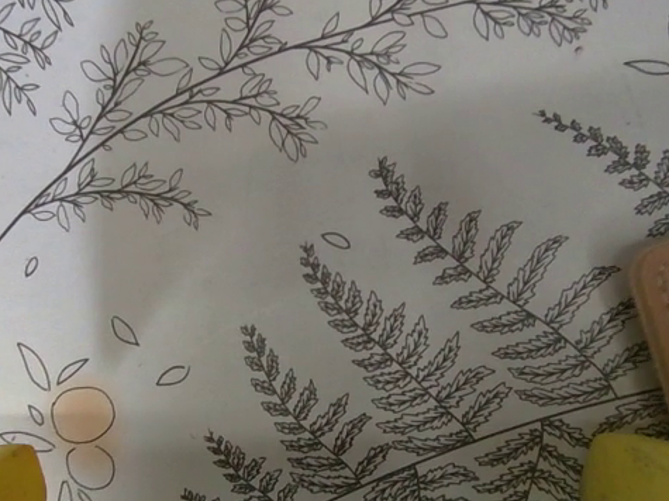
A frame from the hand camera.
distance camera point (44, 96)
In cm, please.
10.1 centimetres
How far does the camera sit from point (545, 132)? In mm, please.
96 millimetres
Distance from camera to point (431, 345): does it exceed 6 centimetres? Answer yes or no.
Yes
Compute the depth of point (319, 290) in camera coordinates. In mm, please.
98 millimetres
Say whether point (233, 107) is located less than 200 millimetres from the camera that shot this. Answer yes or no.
Yes
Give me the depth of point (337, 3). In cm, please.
9.8 centimetres
